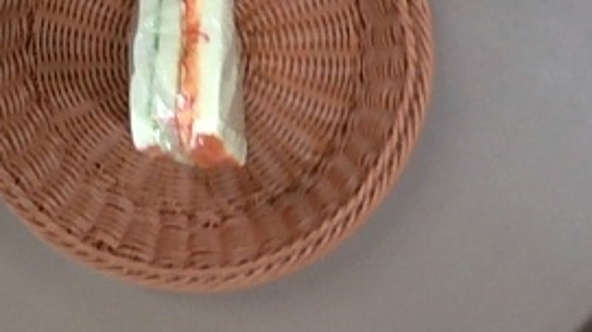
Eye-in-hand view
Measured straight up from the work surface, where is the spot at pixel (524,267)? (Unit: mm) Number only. 0
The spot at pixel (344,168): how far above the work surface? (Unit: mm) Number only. 35
